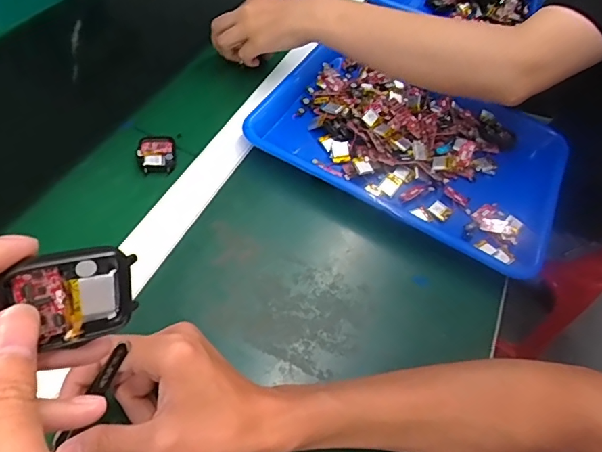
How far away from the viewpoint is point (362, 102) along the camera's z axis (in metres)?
0.559

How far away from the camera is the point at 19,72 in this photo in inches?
48.57

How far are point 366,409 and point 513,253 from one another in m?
0.255

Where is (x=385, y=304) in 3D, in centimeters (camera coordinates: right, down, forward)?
(7.8, 7.2, 42.7)

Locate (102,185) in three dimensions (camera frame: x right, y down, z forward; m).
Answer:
(-0.192, -0.040, 0.452)

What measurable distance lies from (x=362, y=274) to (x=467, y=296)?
107mm

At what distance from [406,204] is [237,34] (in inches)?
10.71

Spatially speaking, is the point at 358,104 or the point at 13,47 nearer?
the point at 358,104

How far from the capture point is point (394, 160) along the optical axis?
0.512m

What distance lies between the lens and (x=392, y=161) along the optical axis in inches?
20.11

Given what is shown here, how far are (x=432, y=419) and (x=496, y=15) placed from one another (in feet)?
2.027

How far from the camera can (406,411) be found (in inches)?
12.45

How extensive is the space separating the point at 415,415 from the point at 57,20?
1381 mm

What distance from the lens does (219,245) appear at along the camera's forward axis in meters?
0.439

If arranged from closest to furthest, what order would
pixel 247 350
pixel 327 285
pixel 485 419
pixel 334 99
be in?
pixel 485 419 < pixel 247 350 < pixel 327 285 < pixel 334 99

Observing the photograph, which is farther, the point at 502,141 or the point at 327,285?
the point at 502,141

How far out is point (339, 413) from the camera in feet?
1.008

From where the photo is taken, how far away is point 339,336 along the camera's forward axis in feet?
1.311

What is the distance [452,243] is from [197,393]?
280mm

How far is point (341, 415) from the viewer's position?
0.307 meters

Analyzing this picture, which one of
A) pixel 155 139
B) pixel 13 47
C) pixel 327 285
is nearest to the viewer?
pixel 327 285

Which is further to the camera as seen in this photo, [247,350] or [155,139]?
[155,139]

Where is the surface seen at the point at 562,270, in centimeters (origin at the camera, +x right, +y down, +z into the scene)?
(50.0, 8.6, 89.3)
